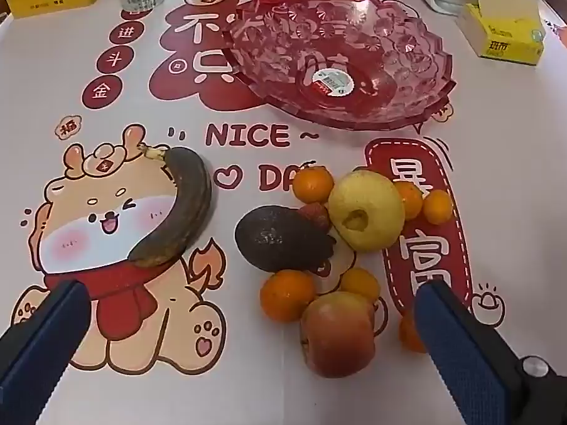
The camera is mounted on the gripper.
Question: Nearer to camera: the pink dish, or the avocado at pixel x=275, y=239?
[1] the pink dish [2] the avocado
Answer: 2

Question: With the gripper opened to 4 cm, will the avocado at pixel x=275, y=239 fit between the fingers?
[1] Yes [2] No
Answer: 2

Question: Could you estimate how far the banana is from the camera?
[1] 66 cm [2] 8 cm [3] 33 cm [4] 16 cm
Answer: 3

